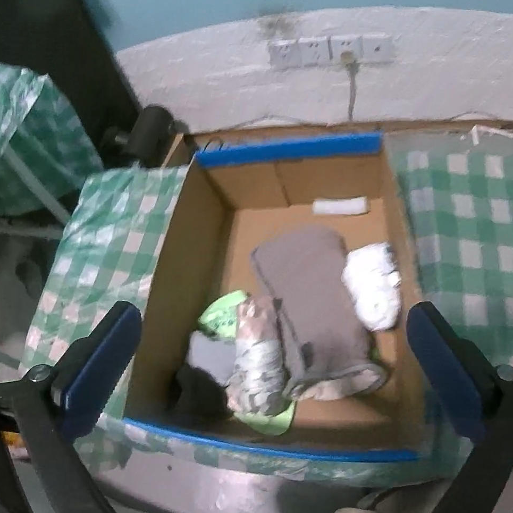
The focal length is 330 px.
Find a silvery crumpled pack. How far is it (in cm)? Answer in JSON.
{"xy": [259, 362], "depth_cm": 26.4}
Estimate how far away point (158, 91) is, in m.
0.993
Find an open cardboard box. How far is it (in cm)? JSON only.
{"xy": [190, 255], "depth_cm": 35.3}
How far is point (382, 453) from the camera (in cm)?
15.9
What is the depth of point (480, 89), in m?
0.798
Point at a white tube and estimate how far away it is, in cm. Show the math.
Location: (341, 206)
Edge pixels: (312, 208), (367, 205)
Span in the image = sqrt((367 - 312)^2 + (208 - 205)^2) = 55 px
Actual span ≈ 7.1 cm
Depth = focal length * actual span / span in the image = 330 * 7.1 / 55 = 42.6 cm
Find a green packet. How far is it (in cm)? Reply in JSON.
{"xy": [221, 317], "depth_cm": 33.8}
